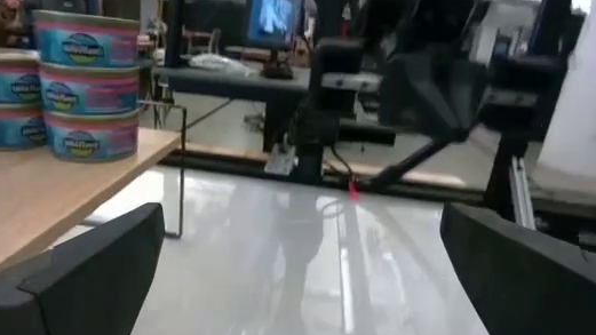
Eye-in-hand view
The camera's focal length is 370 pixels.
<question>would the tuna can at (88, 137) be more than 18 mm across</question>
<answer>yes</answer>
